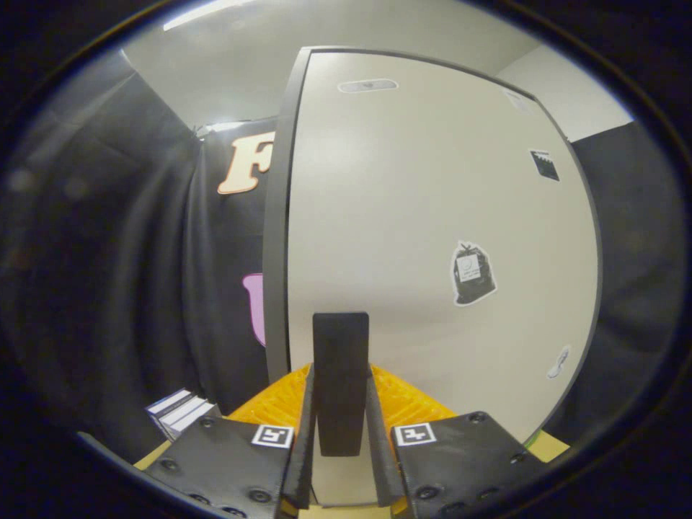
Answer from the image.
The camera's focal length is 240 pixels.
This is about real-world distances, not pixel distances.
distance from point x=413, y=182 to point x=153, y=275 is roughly 33.8 inches
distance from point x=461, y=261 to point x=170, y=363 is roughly 37.8 inches
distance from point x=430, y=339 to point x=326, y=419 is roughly 3.6 inches
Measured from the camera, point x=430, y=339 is 5.7 inches away.
